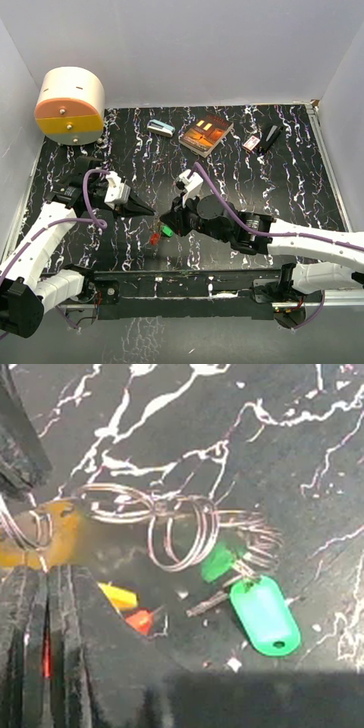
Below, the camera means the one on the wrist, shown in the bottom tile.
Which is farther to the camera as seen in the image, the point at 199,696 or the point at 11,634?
the point at 11,634

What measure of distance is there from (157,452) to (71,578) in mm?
256

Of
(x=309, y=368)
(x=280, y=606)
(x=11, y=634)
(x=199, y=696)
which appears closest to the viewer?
(x=199, y=696)

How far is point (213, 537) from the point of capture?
36.3 centimetres

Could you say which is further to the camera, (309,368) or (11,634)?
(309,368)

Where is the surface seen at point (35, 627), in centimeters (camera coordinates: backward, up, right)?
(-11.1, -1.3, -2.4)

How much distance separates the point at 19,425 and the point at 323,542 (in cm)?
23.3

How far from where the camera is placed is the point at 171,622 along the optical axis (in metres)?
0.356

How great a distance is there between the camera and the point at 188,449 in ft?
1.240

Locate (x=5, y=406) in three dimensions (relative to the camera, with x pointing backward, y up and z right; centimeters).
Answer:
(-14.2, 3.0, -3.8)

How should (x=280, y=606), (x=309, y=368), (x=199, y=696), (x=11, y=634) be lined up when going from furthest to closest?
(x=309, y=368), (x=280, y=606), (x=11, y=634), (x=199, y=696)

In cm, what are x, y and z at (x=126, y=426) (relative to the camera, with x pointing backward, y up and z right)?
(-38.8, 6.9, -3.2)

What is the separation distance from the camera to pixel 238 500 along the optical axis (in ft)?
1.198

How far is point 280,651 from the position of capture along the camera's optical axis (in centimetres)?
34.1

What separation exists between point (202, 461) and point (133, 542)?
58 mm

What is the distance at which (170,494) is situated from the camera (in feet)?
1.225

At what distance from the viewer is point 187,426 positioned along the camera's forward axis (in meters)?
0.381

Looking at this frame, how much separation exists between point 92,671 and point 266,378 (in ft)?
1.048

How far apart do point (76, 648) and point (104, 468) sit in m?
0.295

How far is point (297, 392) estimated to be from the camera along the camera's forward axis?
37.4cm

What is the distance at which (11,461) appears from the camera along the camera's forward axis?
0.464 ft
